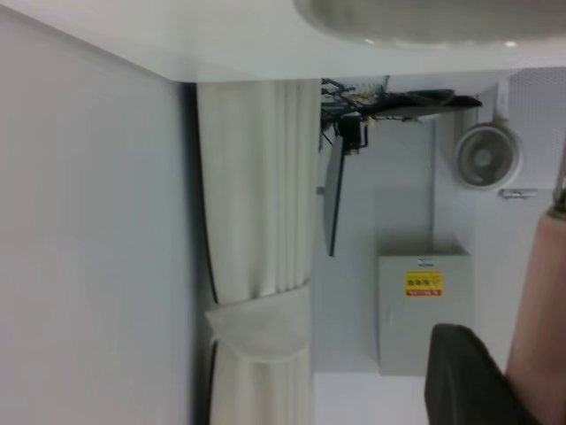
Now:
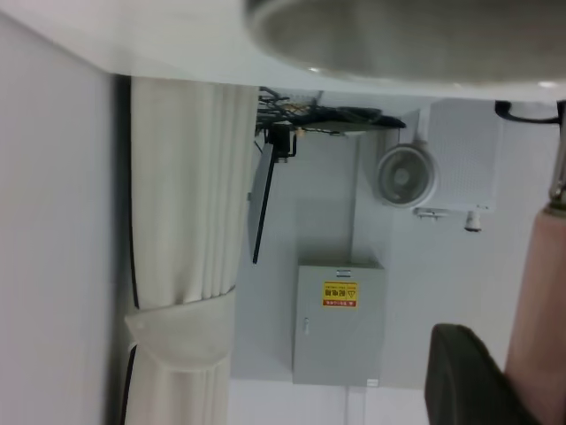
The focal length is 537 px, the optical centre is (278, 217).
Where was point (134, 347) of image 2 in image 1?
[216, 341]
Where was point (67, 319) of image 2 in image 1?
[152, 316]
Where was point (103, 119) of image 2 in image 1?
[172, 126]
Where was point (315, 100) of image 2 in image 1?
[382, 87]
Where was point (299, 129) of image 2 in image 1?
[369, 119]
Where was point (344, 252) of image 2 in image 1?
[425, 241]
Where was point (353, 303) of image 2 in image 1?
[438, 292]
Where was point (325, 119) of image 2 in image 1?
[394, 105]
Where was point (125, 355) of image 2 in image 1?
[207, 349]
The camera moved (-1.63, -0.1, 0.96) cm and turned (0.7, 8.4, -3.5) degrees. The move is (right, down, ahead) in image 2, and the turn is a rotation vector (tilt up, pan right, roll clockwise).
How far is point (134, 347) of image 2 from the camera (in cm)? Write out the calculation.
In image 1: (216, 341)
Lens distortion: small
With the camera's turn undone = (216, 341) rotated by (-0.7, -8.4, 3.5) degrees = (126, 345)
Shift in x = 126 - 134 = -8 px, too small to triangulate
Depth ≈ 89.7 cm
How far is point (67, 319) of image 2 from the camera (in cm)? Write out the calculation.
In image 1: (152, 316)
Lens distortion: small
With the camera's turn undone = (152, 316) rotated by (-0.7, -8.4, 3.5) degrees = (59, 317)
Shift in x = 59 - 67 = -8 px, too small to triangulate
Depth ≈ 67.8 cm
